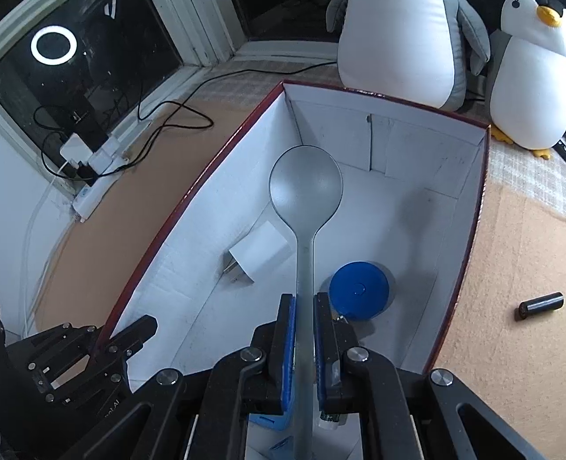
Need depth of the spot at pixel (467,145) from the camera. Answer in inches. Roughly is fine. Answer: 7 in
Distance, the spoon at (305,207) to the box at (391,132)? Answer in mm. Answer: 143 mm
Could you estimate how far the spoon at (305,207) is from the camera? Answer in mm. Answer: 134 mm
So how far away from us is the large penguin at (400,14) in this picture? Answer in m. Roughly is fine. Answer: 0.20 m
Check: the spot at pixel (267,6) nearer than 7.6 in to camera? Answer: no
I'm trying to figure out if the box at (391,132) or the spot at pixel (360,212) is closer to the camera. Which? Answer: the box at (391,132)
